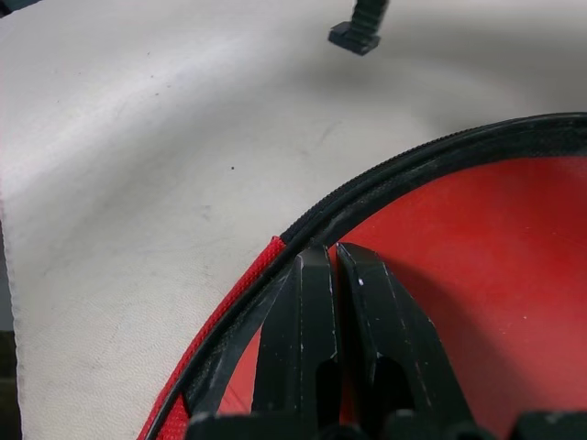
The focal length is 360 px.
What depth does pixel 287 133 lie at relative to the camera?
0.18 metres

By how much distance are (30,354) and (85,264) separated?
0.133 feet

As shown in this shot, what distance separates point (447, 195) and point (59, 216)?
184 millimetres

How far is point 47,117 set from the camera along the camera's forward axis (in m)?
0.25

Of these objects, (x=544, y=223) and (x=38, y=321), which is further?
(x=38, y=321)

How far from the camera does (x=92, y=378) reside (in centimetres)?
13.0

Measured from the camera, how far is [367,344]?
6.5 centimetres

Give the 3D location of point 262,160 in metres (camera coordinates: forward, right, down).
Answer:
(0.178, -0.012, -0.029)

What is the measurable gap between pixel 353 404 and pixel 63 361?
120 mm

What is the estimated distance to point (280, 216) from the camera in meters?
0.16

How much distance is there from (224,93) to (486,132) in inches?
5.89

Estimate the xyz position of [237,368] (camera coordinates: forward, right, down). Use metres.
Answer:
(0.096, -0.014, 0.039)

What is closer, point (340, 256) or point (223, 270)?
point (340, 256)

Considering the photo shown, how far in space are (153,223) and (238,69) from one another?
0.12m

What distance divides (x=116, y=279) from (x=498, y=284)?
14.2cm

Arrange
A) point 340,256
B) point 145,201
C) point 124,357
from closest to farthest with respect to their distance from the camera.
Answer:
point 340,256 → point 124,357 → point 145,201

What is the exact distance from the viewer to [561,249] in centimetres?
10.4

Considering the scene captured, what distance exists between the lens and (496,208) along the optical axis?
0.11 meters

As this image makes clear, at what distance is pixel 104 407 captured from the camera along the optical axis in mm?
122

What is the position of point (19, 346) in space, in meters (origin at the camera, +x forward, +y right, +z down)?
(0.146, -0.109, 0.051)

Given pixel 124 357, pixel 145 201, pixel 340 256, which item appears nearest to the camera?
pixel 340 256

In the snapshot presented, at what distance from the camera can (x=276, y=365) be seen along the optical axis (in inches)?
2.44

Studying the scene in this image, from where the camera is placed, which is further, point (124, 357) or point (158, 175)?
point (158, 175)
